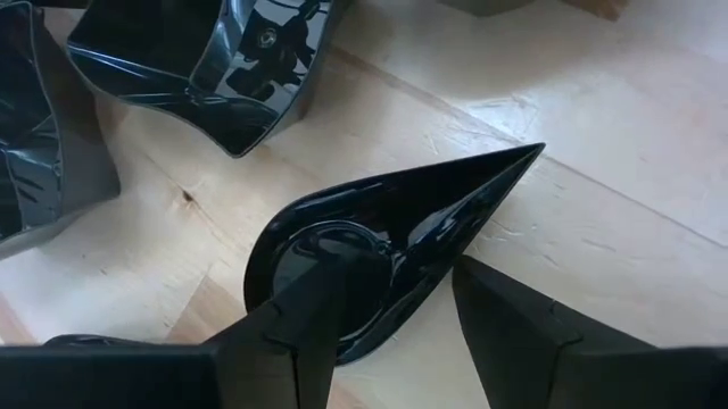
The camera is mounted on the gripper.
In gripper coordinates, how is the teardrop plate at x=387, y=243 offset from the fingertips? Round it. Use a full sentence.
Reaching the teardrop plate at x=387, y=243 means the fingers travel 0cm left, 1cm up and 1cm back.
